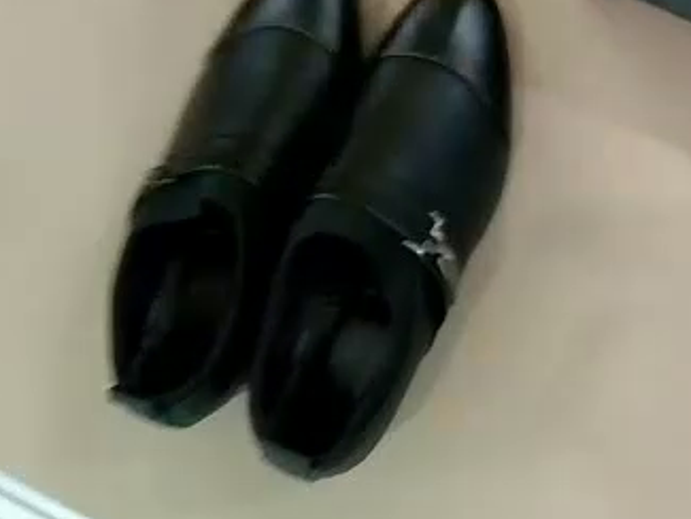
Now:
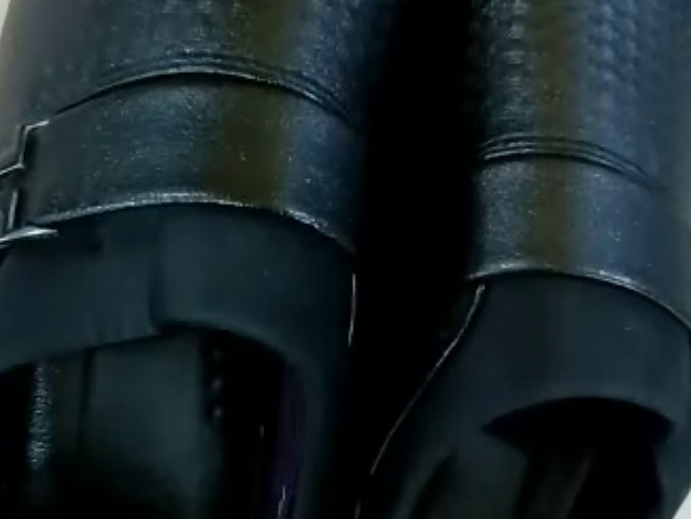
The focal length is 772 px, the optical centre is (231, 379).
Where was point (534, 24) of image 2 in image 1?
[362, 122]
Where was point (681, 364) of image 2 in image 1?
[380, 231]
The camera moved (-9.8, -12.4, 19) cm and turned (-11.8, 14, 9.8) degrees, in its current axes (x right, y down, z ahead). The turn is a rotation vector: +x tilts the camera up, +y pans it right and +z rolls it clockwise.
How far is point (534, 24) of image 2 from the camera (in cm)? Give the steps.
Same point in image 1: (362, 122)
Lens distortion: too large to triangulate
Estimated depth ~ 11.7 cm
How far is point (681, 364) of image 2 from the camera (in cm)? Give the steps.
Same point in image 1: (380, 231)
Lens distortion: too large to triangulate
Estimated depth ~ 10.4 cm
